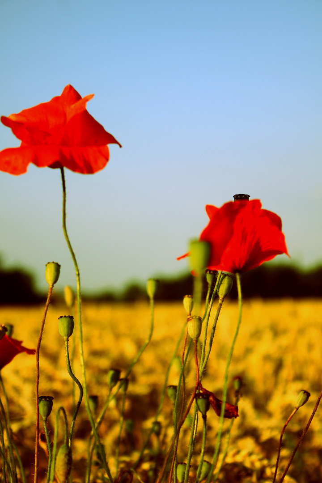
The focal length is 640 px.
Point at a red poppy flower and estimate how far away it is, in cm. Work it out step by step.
Position in the image: (243, 236)
Opposite edges: (180, 257), (282, 233)
Span in the image = sqrt((282 - 180)^2 + (257 - 233)^2) = 105 px
Actual span ≈ 6.0 cm
Depth = focal length * actual span / span in the image = 640 * 6.0 / 105 = 36.6 cm
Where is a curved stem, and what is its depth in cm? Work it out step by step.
Position in the image: (79, 387)
Opposite edges: (66, 338), (70, 446)
Span in the image = sqrt((70 - 66)^2 + (446 - 338)^2) = 108 px
Actual span ≈ 6.1 cm
Depth = focal length * actual span / span in the image = 640 * 6.1 / 108 = 36.1 cm
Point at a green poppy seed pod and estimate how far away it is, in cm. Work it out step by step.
Position in the image: (199, 255)
Opposite edges: (198, 275), (199, 240)
Span in the image = sqrt((199 - 198)^2 + (275 - 240)^2) = 35 px
Actual span ≈ 1.8 cm
Depth = focal length * actual span / span in the image = 640 * 1.8 / 35 = 32.9 cm
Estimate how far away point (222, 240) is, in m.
0.363
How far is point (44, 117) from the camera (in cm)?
38.5
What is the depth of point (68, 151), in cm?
35.8
